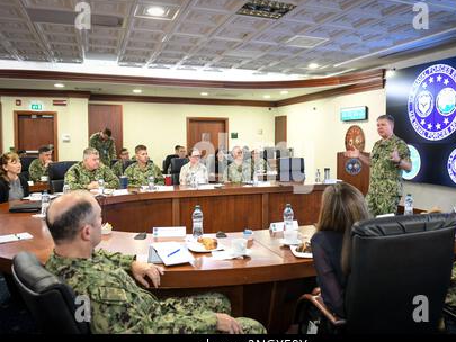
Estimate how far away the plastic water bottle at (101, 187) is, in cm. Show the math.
Endpoints: (100, 178), (101, 194)
True span ≈ 17.6 cm
Span in the image = √((101 - 100)² + (194 - 178)²) = 16 px
Focal length ≈ 380 px
Distance from the camera = focal length × true span / span in the image = 380 × 17.6 / 16 = 418.0 cm
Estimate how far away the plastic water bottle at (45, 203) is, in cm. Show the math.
Endpoints: (45, 190), (44, 216)
True span ≈ 21.0 cm
Span in the image = √((45 - 44)² + (216 - 190)²) = 26 px
Distance from the camera = focal length × true span / span in the image = 380 × 21.0 / 26 = 306.9 cm
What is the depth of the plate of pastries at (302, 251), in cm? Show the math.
Endpoints: (290, 249), (310, 249)
True span ≈ 11.8 cm
Span in the image = 310 - 290 = 20 px
Distance from the camera = focal length × true span / span in the image = 380 × 11.8 / 20 = 224.2 cm
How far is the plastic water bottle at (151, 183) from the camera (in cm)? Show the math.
Endpoints: (151, 175), (151, 190)
True span ≈ 18.4 cm
Span in the image = 190 - 175 = 15 px
Distance from the camera = focal length × true span / span in the image = 380 × 18.4 / 15 = 466.1 cm
